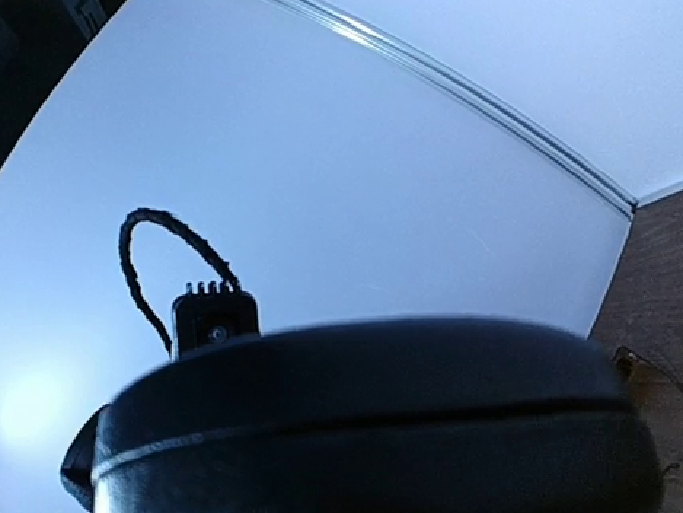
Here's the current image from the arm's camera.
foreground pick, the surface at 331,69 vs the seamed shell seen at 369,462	The seamed shell seen at 369,462.
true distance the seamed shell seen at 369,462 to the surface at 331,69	789 mm.
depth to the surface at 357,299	702 mm.
